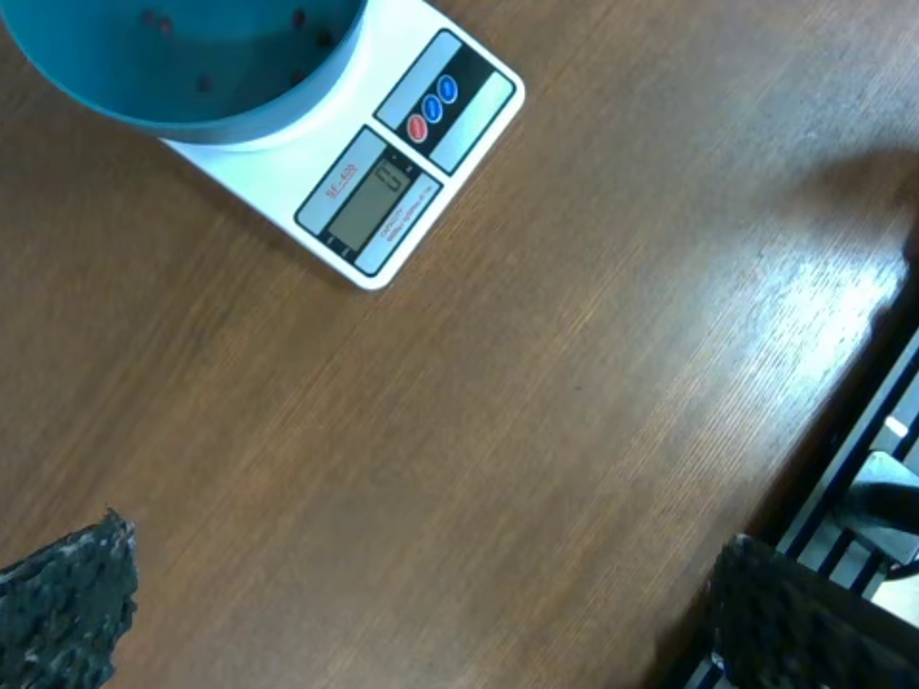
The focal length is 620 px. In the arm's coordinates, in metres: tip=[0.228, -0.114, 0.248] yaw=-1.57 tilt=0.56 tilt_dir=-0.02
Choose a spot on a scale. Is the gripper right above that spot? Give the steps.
Scale: pixel (353, 178)
Going straight down, the gripper lands at: (425, 453)
Error right in the picture ≈ -0.041 m
Error up in the picture ≈ 0.151 m
Picture right, in the arm's axes = (cos(yaw), sin(yaw)) = (cos(-1.57), sin(-1.57)) = (0.001, -1.000)
Picture up, in the arm's axes = (-sin(yaw), cos(yaw)) = (1.000, 0.001)
Move = error right × picture right + error up × picture up = -0.041 × (0.001, -1.000) + 0.151 × (1.000, 0.001) = (0.151, 0.041) m
Target = tip + move = (0.228, -0.114) + (0.151, 0.041) = (0.379, -0.073) m
Distance to move = √(0.151² + 0.041²) = 0.156 m
Lined up (within 0.02 m)? 0.156 ≥ 0.02, so no
